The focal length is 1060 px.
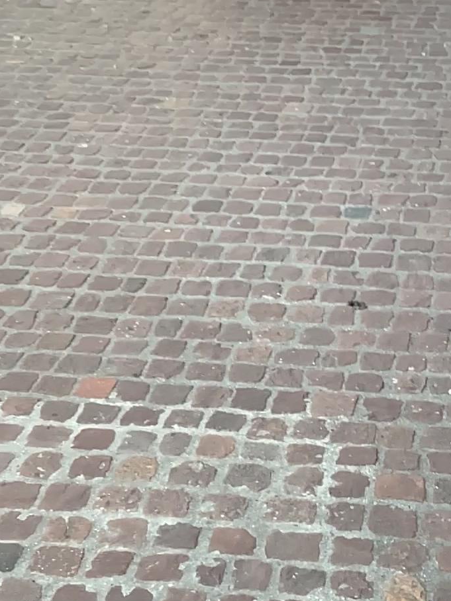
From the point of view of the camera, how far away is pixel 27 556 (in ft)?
7.03

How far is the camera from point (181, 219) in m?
3.55

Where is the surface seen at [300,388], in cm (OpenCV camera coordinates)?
(19, 22, 263)

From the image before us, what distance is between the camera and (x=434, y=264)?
3.18 m

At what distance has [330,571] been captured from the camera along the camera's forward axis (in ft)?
6.69

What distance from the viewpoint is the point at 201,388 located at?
105 inches

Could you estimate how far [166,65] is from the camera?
503 cm

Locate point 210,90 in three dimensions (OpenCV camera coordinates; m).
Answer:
(-0.06, -0.91, 4.69)

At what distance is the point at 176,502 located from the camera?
2.27 metres

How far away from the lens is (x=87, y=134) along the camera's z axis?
4285mm

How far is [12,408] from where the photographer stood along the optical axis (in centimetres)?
264

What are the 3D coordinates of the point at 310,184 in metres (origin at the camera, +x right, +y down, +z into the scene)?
(0.30, -0.41, 3.75)
